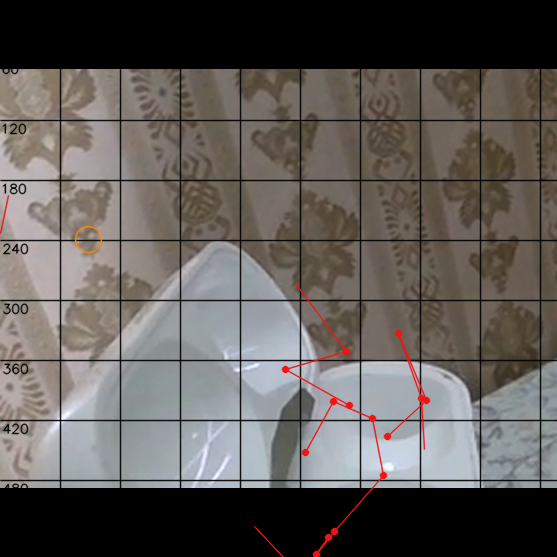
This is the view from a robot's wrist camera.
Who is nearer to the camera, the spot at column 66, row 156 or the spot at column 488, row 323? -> the spot at column 66, row 156
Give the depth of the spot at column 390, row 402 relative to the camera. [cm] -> around 9.4 centimetres
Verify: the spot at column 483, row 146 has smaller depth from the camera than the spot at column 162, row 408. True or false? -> false
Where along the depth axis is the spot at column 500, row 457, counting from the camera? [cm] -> around 54.2 centimetres
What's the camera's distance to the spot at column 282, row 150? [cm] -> around 54.2 centimetres
